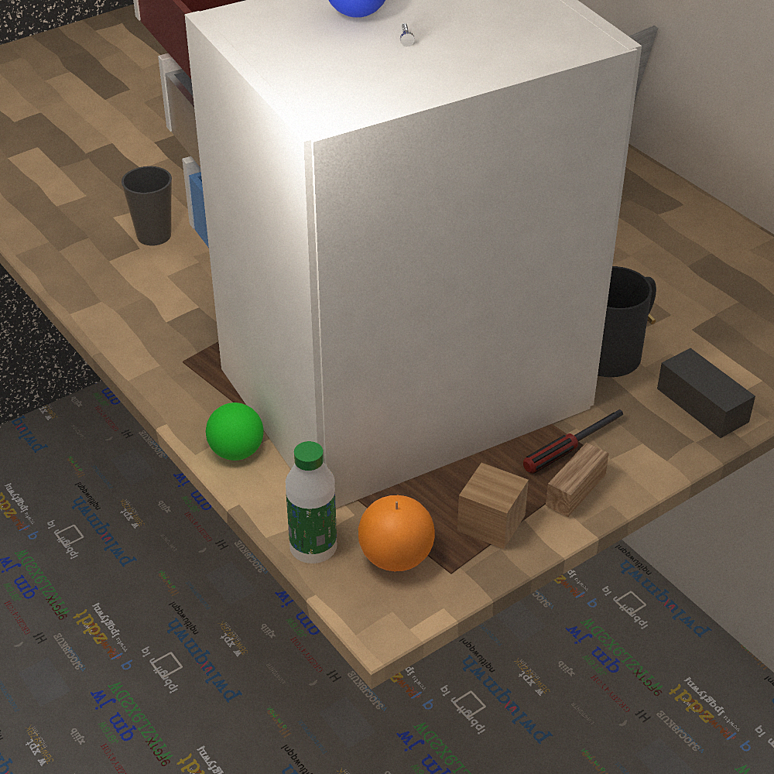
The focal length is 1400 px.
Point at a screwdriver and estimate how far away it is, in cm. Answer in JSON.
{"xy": [563, 445], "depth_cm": 161.8}
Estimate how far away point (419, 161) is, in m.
1.32
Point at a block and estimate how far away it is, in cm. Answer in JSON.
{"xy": [577, 479], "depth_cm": 155.0}
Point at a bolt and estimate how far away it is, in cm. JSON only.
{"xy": [406, 36], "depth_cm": 137.0}
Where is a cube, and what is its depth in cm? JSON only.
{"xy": [492, 505], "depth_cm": 149.5}
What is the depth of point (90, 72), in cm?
230.5
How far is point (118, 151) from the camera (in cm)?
212.6
